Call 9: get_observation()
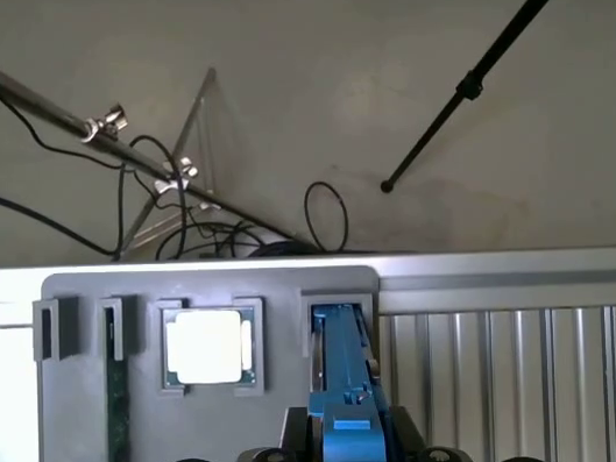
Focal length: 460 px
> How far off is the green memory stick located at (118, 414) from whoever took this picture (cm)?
26.7cm
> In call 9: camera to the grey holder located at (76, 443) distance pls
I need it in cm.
27.3cm
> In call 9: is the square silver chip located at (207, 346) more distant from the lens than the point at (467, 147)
no
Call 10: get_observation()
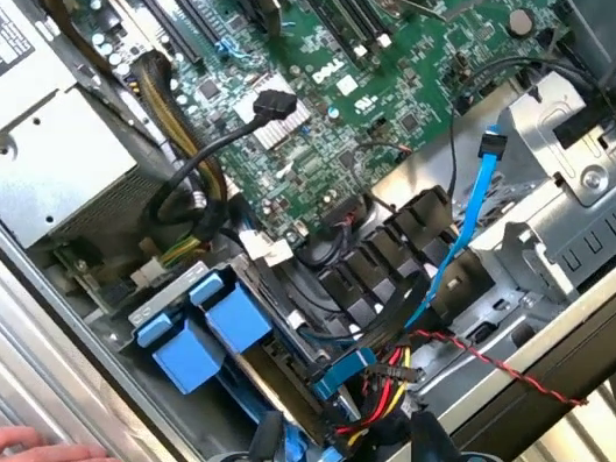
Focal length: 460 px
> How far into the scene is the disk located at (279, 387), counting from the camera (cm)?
22.8cm
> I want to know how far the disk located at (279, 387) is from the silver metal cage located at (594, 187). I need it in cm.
23.9cm
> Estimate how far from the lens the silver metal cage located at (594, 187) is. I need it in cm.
29.7cm
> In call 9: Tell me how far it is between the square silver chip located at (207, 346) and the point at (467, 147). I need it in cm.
104.9cm
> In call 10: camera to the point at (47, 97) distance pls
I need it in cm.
20.3cm
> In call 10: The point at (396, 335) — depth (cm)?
19.8cm
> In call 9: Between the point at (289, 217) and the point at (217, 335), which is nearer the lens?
the point at (217, 335)
